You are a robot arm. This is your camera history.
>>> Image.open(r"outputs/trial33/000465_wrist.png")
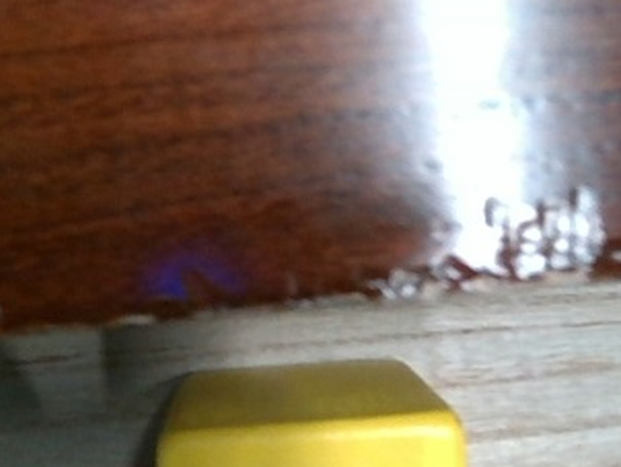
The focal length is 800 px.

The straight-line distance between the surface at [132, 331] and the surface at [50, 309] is 89 mm.
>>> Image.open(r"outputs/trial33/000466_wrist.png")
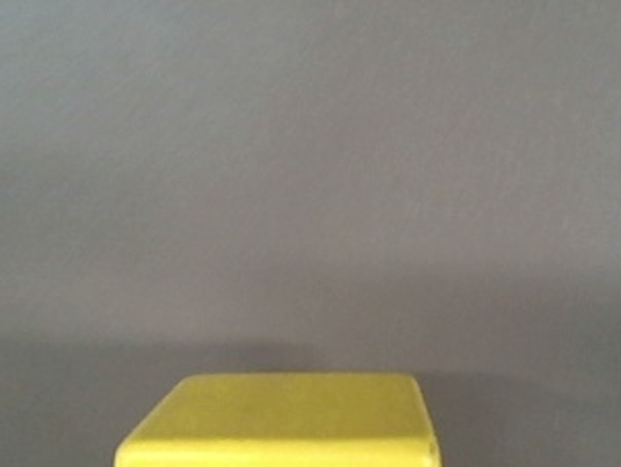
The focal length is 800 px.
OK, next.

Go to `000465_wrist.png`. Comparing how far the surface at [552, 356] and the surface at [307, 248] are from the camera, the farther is the surface at [552, 356].
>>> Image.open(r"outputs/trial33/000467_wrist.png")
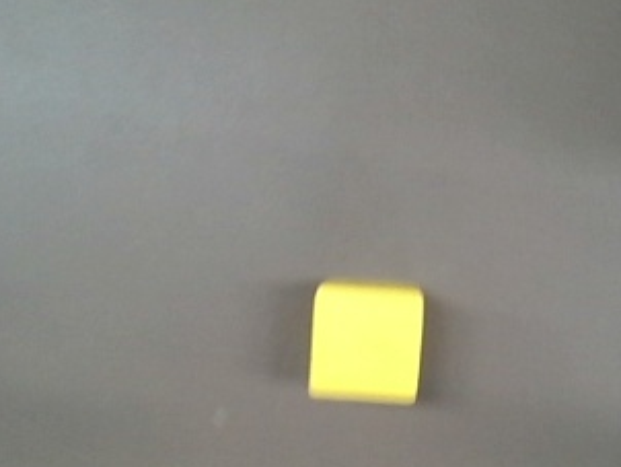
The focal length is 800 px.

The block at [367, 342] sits 362 mm from the camera.
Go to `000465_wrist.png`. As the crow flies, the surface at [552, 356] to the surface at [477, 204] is 103 mm.
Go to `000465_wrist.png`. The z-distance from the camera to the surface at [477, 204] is 89 mm.
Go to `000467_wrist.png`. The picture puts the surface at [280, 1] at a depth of 407 mm.
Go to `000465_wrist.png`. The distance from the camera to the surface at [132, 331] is 172 mm.
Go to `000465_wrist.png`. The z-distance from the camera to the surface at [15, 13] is 85 mm.
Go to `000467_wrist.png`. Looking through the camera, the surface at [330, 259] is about 406 mm away.
